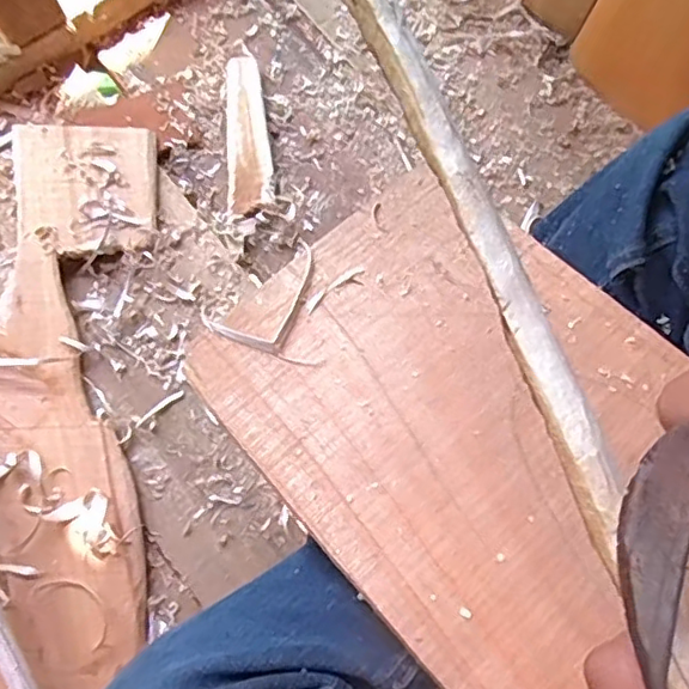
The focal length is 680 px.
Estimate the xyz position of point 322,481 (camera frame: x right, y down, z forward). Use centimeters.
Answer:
(-1.1, 6.7, 33.5)

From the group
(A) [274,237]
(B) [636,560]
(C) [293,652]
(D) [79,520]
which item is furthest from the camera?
(A) [274,237]

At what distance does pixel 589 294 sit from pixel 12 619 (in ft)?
1.436

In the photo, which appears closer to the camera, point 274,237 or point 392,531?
point 392,531

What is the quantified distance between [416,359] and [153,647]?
0.620 ft

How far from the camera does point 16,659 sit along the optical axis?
420mm

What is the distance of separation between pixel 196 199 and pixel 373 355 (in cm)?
27.7

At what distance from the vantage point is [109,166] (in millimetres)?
546

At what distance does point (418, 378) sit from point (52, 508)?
0.299m

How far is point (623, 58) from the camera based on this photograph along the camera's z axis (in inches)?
20.83

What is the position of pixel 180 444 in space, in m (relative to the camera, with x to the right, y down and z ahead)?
(-0.125, 0.076, 0.520)

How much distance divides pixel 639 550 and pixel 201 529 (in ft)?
1.257

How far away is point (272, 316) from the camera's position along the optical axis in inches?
14.81

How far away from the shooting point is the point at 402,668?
0.304m

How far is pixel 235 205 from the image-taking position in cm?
55.2

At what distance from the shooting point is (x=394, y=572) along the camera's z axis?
12.33 inches

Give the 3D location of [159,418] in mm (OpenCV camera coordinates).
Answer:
(-141, 56, 523)

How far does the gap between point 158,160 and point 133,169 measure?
0.028 meters

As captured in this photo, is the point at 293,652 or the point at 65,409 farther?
the point at 65,409

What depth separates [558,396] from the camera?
19.6 centimetres

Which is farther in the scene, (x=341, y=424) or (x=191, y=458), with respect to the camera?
(x=191, y=458)

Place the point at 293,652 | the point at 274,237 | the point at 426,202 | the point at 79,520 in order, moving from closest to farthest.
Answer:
the point at 293,652, the point at 426,202, the point at 79,520, the point at 274,237

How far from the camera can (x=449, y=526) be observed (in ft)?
1.052
